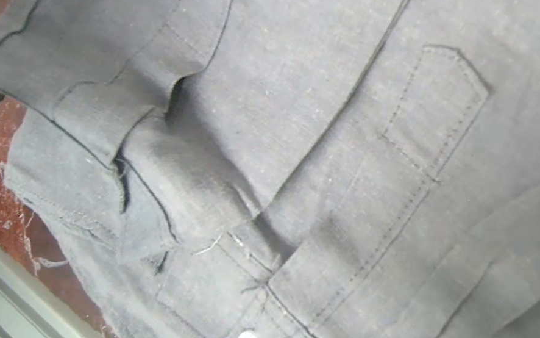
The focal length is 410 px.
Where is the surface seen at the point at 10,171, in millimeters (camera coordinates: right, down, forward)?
(-130, 0, 245)

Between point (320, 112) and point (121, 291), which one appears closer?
point (320, 112)

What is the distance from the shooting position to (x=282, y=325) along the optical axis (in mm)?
149

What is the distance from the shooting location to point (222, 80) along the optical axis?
0.164 m

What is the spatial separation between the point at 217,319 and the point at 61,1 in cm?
14.3

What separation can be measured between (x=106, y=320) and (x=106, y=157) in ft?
0.350

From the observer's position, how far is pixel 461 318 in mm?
118

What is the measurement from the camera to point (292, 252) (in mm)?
154

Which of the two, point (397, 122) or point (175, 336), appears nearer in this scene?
point (397, 122)

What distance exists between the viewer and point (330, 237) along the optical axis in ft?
0.460

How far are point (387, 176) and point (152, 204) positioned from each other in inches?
3.40

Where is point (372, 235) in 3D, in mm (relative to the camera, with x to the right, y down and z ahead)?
(34, 21, 134)

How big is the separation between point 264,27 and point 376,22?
4.4cm

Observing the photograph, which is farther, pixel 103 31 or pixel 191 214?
pixel 103 31

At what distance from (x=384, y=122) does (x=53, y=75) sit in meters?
0.124

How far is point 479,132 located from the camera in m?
0.109

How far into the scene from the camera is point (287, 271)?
0.482 feet

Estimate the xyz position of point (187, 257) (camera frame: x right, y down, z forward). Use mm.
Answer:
(-31, 33, 179)

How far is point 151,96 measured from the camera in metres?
0.171

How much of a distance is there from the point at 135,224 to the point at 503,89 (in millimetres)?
145

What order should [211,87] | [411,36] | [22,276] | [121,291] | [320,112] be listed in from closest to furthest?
[411,36] < [320,112] < [211,87] < [121,291] < [22,276]

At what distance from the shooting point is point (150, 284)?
20.4cm

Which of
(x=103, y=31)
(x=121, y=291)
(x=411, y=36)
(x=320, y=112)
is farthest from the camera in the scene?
(x=121, y=291)
